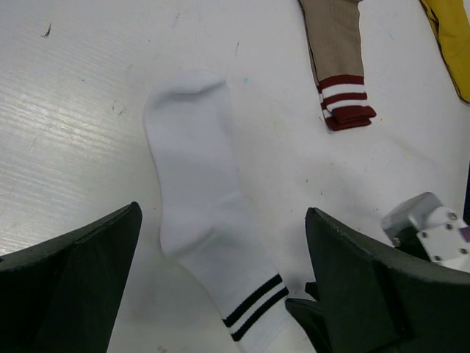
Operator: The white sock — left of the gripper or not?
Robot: yes
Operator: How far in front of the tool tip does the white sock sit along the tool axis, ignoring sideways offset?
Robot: about 5.6cm
